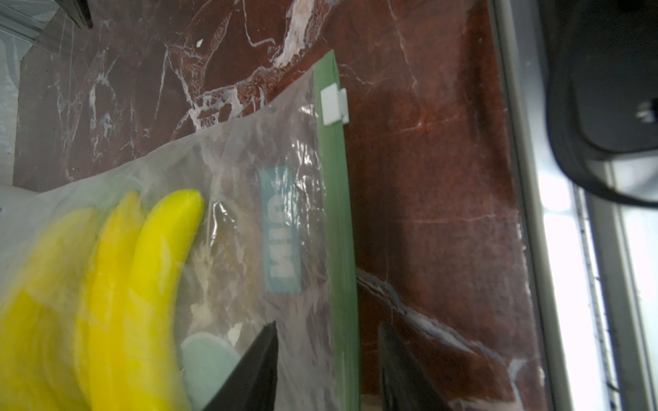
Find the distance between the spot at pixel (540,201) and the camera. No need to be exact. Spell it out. eight centimetres
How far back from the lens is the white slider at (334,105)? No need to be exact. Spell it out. ten centimetres
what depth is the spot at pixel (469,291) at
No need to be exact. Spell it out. nine centimetres
